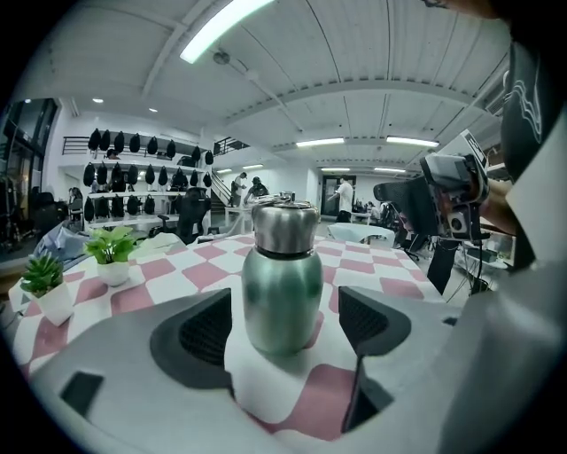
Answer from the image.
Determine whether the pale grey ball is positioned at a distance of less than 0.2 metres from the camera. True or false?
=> I can't see the pale grey ball here.
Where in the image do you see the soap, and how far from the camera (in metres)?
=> The camera can't see the soap from here.
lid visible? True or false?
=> True.
